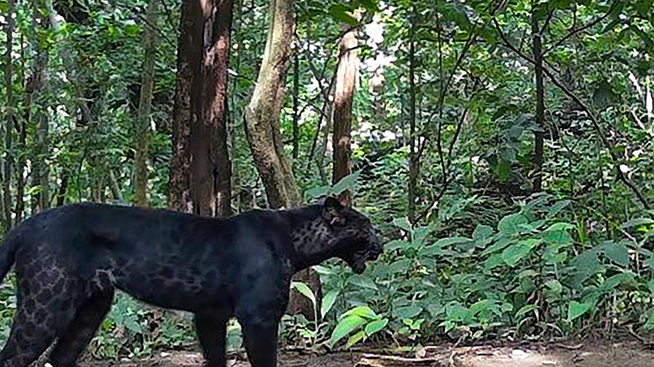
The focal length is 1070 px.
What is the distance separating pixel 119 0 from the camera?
1015 centimetres

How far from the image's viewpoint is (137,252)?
16.7 feet

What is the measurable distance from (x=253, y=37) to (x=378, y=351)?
204 inches

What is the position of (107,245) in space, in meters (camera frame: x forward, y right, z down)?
(5.08, -1.05, 0.30)

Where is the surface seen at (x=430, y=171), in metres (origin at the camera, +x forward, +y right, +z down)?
(10.58, 1.02, -0.12)

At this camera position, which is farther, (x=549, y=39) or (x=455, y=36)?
(x=549, y=39)

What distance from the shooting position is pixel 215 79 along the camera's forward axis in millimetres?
6617

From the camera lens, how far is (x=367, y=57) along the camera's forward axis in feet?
37.9

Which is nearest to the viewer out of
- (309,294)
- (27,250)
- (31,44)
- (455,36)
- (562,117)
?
(27,250)

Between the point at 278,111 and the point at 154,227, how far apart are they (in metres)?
1.59

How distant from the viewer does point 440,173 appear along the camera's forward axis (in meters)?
10.8

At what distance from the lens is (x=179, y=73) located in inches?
264

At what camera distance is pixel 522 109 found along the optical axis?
352 inches

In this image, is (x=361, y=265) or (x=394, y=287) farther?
(x=394, y=287)

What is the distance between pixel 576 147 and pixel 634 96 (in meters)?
0.80

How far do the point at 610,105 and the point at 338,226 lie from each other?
4.10 meters

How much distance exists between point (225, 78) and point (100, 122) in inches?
156

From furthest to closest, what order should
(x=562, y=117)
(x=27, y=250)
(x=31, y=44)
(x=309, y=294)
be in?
1. (x=562, y=117)
2. (x=31, y=44)
3. (x=309, y=294)
4. (x=27, y=250)

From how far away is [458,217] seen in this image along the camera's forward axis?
901cm

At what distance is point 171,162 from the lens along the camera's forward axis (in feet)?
22.4

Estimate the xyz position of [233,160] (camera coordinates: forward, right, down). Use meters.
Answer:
(10.62, -0.93, -0.22)

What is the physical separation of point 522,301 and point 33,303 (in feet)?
10.5
